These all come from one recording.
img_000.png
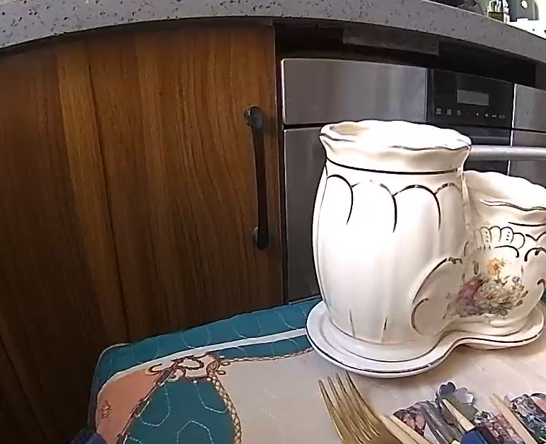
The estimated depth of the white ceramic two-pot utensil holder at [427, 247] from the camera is twenty-one centimetres.
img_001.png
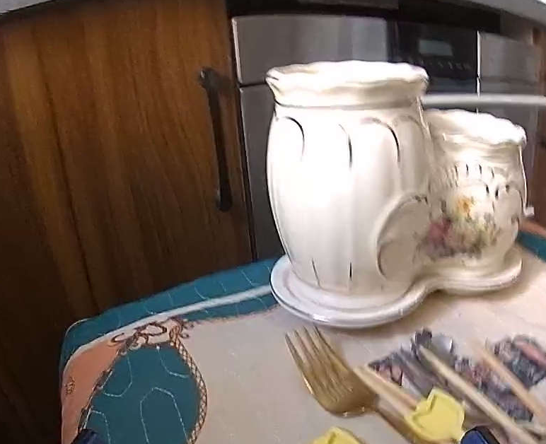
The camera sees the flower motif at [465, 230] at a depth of twenty-four centimetres.
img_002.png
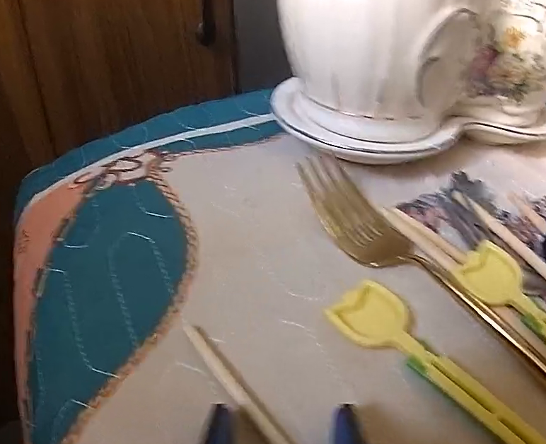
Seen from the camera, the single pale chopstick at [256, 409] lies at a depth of twelve centimetres.
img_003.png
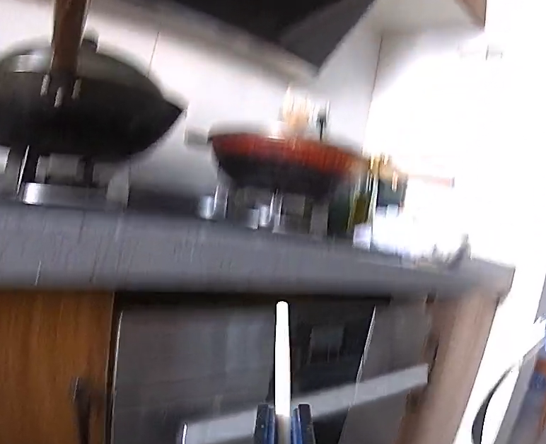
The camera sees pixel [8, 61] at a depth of forty-two centimetres.
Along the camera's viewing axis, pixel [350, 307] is fifty-nine centimetres out.
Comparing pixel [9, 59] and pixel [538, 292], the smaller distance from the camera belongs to pixel [9, 59].
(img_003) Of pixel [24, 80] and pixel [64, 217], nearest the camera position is pixel [64, 217].
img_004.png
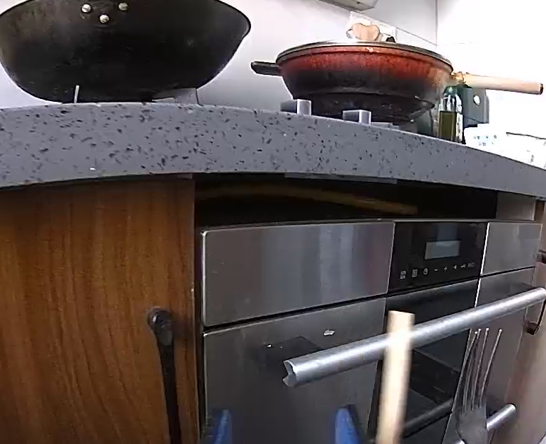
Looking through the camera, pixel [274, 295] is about thirty-five centimetres away.
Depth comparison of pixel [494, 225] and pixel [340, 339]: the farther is pixel [494, 225].
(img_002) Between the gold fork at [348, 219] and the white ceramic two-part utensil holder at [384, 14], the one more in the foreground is the white ceramic two-part utensil holder.
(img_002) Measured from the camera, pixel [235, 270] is seventeen centimetres away.
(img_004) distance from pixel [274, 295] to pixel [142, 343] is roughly eleven centimetres
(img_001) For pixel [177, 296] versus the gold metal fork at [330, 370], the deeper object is pixel [177, 296].
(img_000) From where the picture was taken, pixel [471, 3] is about seventy-seven centimetres away.
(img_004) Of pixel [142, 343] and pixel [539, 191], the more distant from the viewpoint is pixel [539, 191].
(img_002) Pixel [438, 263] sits seventeen centimetres from the camera.
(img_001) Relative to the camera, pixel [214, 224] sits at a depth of forty-seven centimetres.
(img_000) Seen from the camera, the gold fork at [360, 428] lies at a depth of twenty-two centimetres.
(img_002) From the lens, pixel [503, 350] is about fourteen centimetres away.
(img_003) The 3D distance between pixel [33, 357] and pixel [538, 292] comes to one hundred eleven centimetres.
